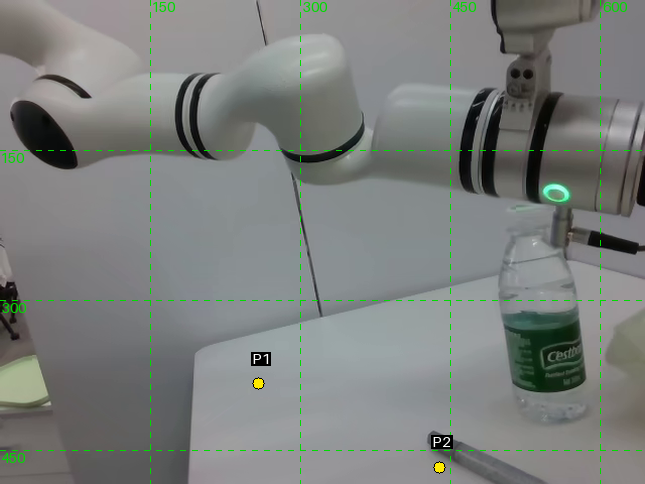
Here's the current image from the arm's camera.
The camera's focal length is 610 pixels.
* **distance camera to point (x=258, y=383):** 69.6 cm
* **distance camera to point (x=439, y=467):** 46.5 cm
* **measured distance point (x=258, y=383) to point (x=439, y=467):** 28.4 cm
